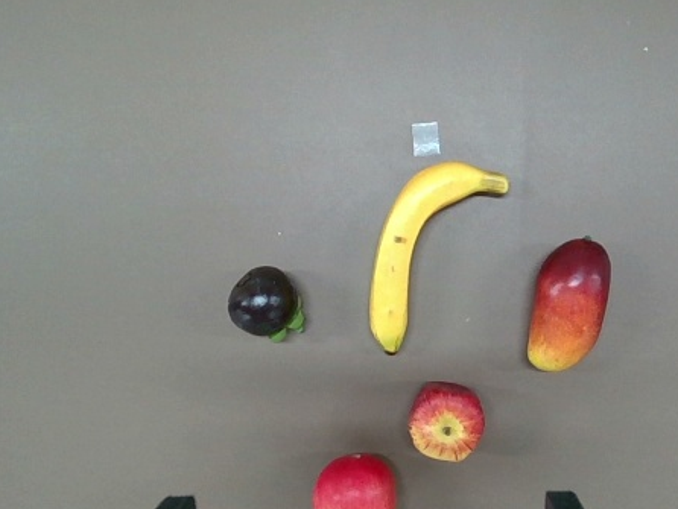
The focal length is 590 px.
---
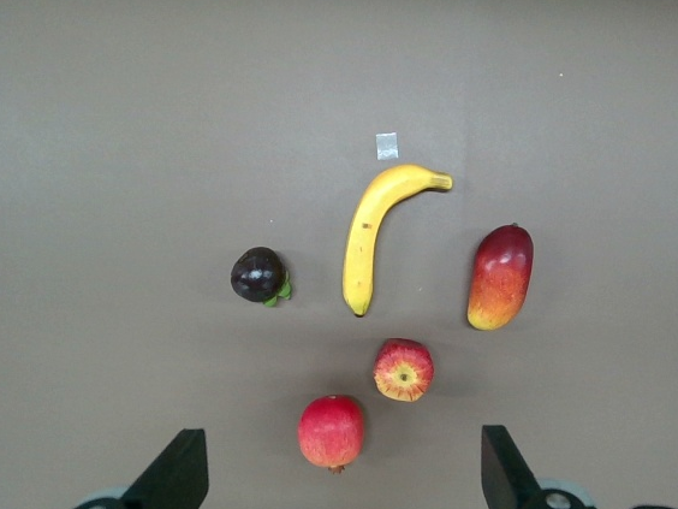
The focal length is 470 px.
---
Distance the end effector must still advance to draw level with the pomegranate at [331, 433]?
~13.0 inches
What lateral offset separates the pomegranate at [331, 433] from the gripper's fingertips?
left by 1.6 inches
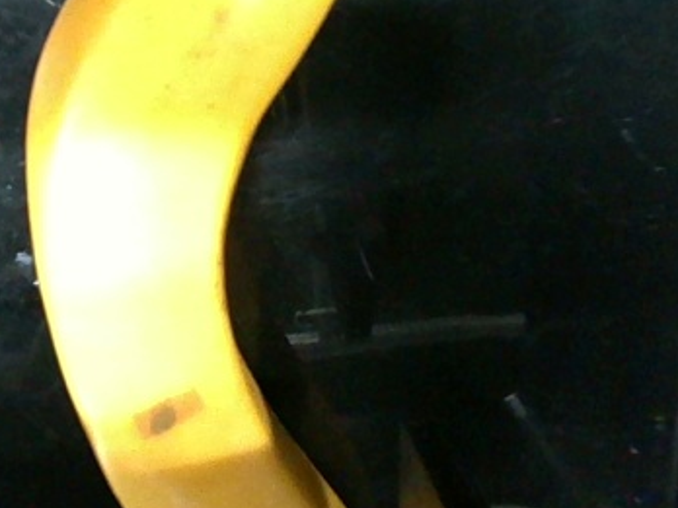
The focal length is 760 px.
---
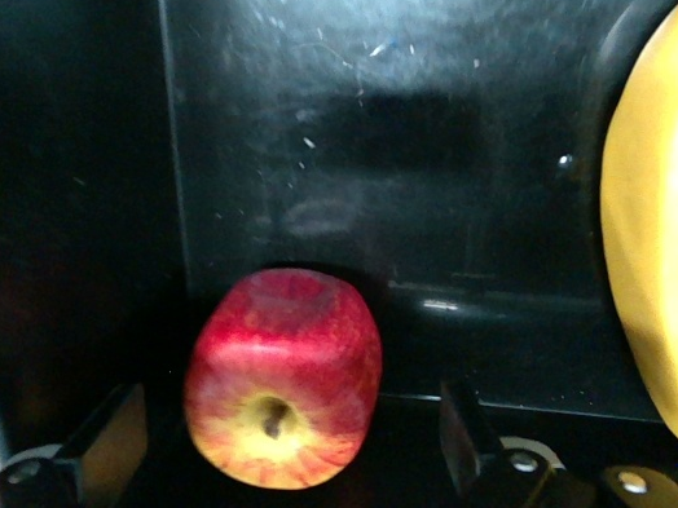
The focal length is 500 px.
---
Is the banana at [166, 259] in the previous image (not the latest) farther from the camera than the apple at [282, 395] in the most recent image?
no
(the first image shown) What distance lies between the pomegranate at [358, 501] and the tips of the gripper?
~14.5 inches
